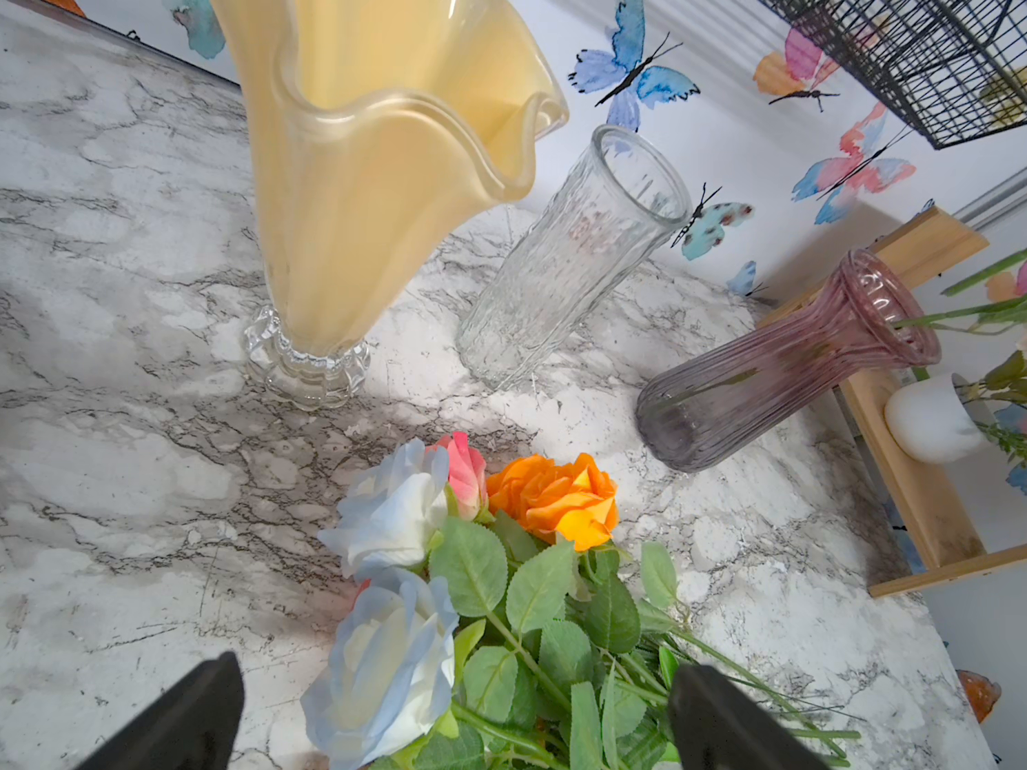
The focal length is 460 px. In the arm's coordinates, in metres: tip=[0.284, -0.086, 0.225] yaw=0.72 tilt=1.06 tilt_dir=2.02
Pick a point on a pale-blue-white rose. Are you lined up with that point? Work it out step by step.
Pale-blue-white rose: at (376, 699)
Where the gripper would land if lowered vertically: (330, 696)
Gap right in the picture ≈ 0.014 m
Gap up in the picture ≈ 0.000 m
Picture right, in the arm's axes = (cos(yaw), sin(yaw)) = (cos(0.72), sin(0.72)) = (0.752, 0.659)
Picture up, in the arm's axes = (-sin(yaw), cos(yaw)) = (-0.659, 0.752)
Move = gap right * picture right + gap up * picture up = 0.014 * (0.752, 0.659) + 0.000 * (-0.659, 0.752) = (0.011, 0.009) m
Target = tip + move = (0.284, -0.086) + (0.011, 0.009) = (0.295, -0.077) m
Length of the move = sqrt(0.011^2 + 0.009^2) = 0.014 m
Lined up (within 0.02 m)? 0.014 < 0.02, so yes
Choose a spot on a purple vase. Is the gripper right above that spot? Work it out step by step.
Purple vase: at (712, 403)
Where the gripper would land if lowered vertically: (330, 696)
Gap right in the picture ≈ 0.312 m
Gap up in the picture ≈ 0.217 m
Picture right, in the arm's axes = (cos(yaw), sin(yaw)) = (cos(0.72), sin(0.72)) = (0.752, 0.659)
Picture up, in the arm's axes = (-sin(yaw), cos(yaw)) = (-0.659, 0.752)
Move = gap right * picture right + gap up * picture up = 0.312 * (0.752, 0.659) + 0.217 * (-0.659, 0.752) = (0.092, 0.369) m
Target = tip + move = (0.284, -0.086) + (0.092, 0.369) = (0.376, 0.283) m
Length of the move = sqrt(0.092^2 + 0.369^2) = 0.380 m
Lined up (within 0.02 m)? 0.380 >= 0.02, so no
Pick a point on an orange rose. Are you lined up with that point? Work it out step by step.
Orange rose: at (555, 498)
Where the gripper would land if lowered vertically: (330, 696)
Gap right in the picture ≈ 0.128 m
Gap up in the picture ≈ 0.102 m
Picture right, in the arm's axes = (cos(yaw), sin(yaw)) = (cos(0.72), sin(0.72)) = (0.752, 0.659)
Picture up, in the arm's axes = (-sin(yaw), cos(yaw)) = (-0.659, 0.752)
Move = gap right * picture right + gap up * picture up = 0.128 * (0.752, 0.659) + 0.102 * (-0.659, 0.752) = (0.029, 0.161) m
Target = tip + move = (0.284, -0.086) + (0.029, 0.161) = (0.313, 0.075) m
Length of the move = sqrt(0.029^2 + 0.161^2) = 0.164 m
Lined up (within 0.02 m)? 0.164 >= 0.02, so no
